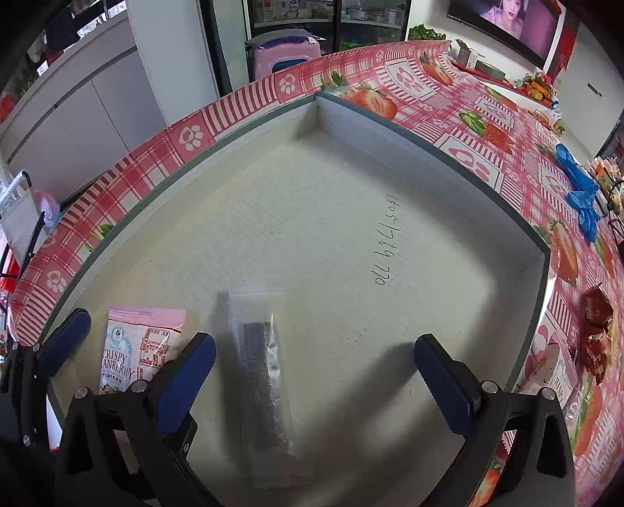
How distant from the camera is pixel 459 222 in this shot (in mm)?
139

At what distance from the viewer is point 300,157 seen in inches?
6.37

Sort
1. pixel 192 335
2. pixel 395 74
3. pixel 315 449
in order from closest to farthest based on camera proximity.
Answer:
pixel 315 449 → pixel 192 335 → pixel 395 74

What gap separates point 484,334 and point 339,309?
0.089m

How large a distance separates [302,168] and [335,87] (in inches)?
4.54

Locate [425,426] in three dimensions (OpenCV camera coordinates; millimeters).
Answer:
(56, 81, 92)

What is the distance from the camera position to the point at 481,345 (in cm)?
10.8

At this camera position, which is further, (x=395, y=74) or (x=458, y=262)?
(x=395, y=74)

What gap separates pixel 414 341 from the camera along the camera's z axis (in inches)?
4.35

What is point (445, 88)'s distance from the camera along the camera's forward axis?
0.863 feet

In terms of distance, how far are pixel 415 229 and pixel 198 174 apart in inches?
5.43

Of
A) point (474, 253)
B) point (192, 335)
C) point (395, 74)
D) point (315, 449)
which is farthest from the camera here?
point (395, 74)

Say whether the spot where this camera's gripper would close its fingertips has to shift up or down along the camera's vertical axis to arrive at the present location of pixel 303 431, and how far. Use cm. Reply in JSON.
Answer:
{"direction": "down", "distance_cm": 4.1}

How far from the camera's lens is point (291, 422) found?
0.310 ft

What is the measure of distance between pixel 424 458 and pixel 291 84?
0.272 m

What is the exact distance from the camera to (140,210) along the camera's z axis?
10.9 cm

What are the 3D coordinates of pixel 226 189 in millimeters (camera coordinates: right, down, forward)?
(-60, -52, 150)

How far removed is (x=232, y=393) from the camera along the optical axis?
99mm

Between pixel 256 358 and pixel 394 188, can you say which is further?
pixel 394 188

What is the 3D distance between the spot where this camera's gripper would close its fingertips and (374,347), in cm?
3.4

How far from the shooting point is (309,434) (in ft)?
0.303

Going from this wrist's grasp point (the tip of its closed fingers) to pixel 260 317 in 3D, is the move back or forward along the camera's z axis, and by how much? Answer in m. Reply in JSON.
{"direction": "back", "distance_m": 0.020}

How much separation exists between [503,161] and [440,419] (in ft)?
0.853

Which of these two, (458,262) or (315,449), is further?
(458,262)

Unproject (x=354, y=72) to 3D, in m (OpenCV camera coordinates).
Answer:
(0.043, -0.207, 0.193)

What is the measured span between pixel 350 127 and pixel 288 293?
129 millimetres

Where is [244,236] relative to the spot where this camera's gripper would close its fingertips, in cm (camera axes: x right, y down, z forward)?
(-4.2, -5.4, 0.5)
